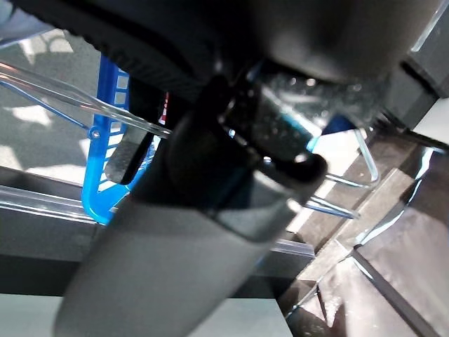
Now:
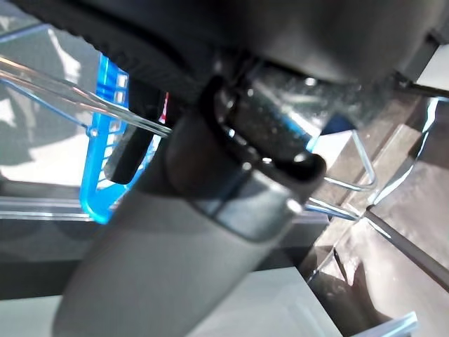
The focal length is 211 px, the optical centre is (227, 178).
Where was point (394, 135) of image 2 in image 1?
[387, 178]
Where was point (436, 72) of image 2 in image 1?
[433, 124]
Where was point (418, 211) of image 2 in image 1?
[405, 258]
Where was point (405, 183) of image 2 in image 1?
[394, 227]
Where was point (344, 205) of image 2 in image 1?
[331, 240]
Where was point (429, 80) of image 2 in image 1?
[425, 130]
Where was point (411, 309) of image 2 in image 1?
out of view
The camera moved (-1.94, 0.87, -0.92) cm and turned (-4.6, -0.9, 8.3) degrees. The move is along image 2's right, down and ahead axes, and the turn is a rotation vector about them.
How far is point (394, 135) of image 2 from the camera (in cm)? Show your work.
Same point in image 1: (387, 178)
Lens distortion: small
Corrected for the turn = (387, 178) rotated by (4.6, 0.9, -8.3) degrees = (391, 137)
Parallax in x = 391 - 394 = -3 px, too small to triangulate
Depth by eye ≈ 73.9 cm
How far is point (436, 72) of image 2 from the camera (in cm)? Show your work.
Same point in image 1: (433, 124)
Lens distortion: small
Corrected for the turn = (433, 124) rotated by (4.6, 0.9, -8.3) degrees = (434, 73)
Parallax in x = 434 - 436 = -2 px, too small to triangulate
Depth by eye ≈ 60.3 cm
